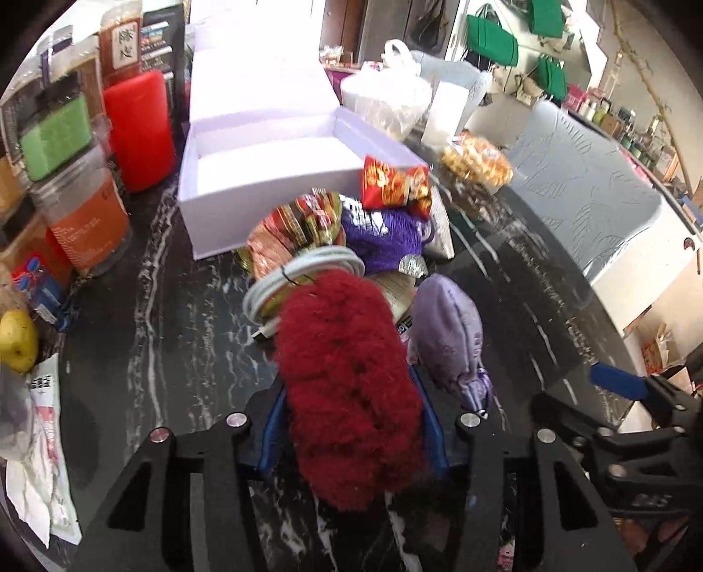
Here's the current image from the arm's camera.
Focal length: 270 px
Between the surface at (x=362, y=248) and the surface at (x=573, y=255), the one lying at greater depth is the surface at (x=573, y=255).
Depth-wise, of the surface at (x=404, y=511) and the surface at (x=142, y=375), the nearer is the surface at (x=404, y=511).
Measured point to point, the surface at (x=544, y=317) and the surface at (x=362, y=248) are 7.6 in apart.
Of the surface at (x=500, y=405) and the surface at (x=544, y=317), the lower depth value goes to the surface at (x=500, y=405).
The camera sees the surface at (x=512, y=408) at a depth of 6.2 in.
